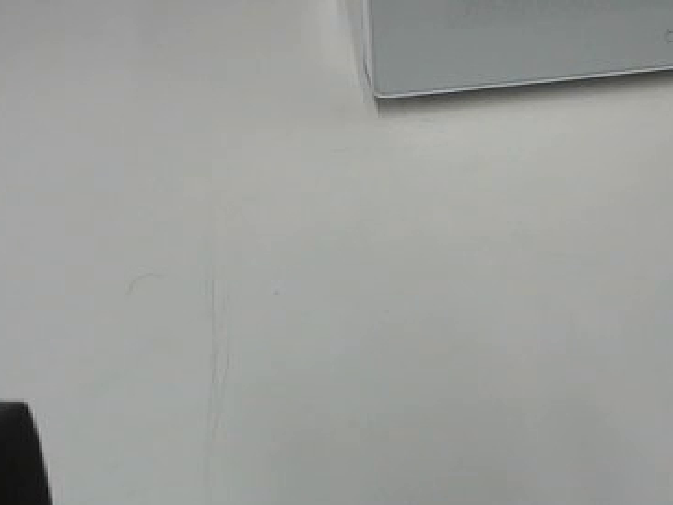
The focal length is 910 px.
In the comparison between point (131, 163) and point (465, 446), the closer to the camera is point (465, 446).
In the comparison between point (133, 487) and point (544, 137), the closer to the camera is point (133, 487).
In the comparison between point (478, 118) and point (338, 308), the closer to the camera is point (338, 308).
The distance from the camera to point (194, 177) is 20.2 inches.
